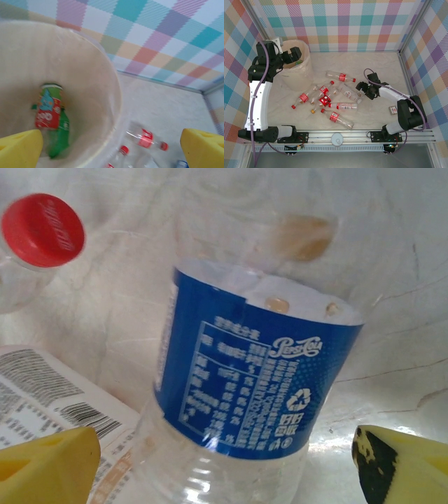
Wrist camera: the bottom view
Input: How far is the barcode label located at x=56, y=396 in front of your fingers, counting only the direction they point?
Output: 4.6 centimetres
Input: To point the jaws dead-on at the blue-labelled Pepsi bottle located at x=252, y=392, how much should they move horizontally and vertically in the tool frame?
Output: right: 0.6 centimetres and up: 3.2 centimetres
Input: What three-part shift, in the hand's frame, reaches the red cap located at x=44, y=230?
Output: left: 7.6 centimetres, up: 6.2 centimetres and forward: 5.4 centimetres
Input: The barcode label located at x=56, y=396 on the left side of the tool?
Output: yes
